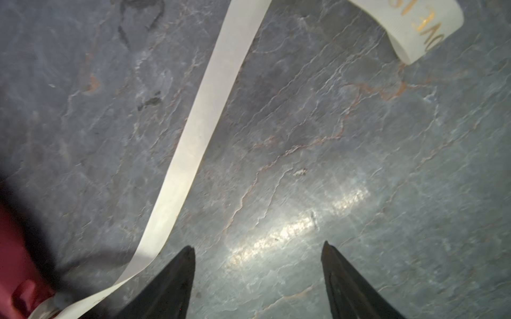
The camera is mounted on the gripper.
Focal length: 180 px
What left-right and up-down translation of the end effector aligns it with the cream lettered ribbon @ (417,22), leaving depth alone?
right: 84 millimeters; up: 103 millimeters
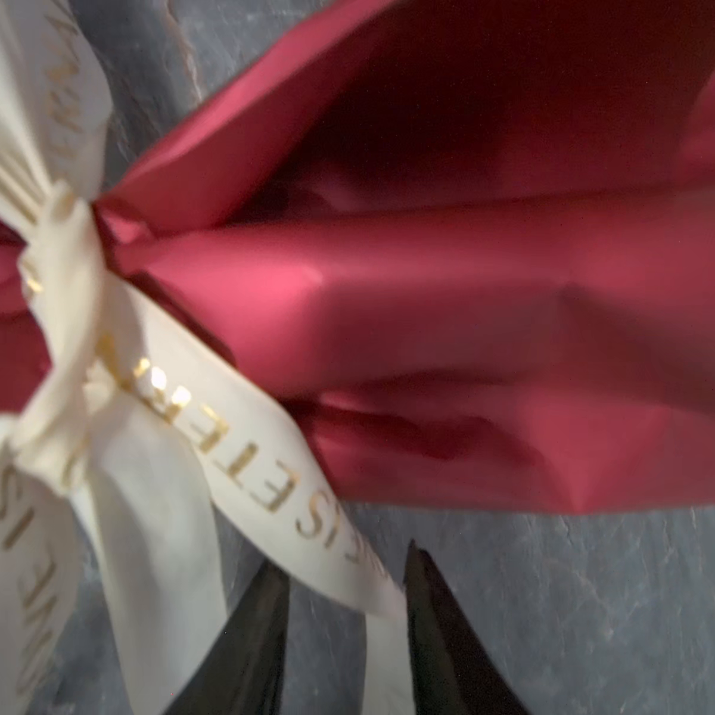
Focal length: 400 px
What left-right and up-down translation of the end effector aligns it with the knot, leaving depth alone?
left: 44 millimeters; up: 70 millimeters
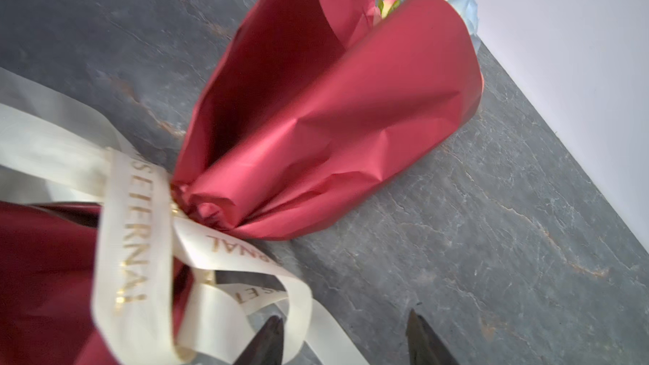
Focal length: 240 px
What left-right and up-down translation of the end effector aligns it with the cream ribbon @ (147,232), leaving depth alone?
left: 89 millimeters; up: 21 millimeters
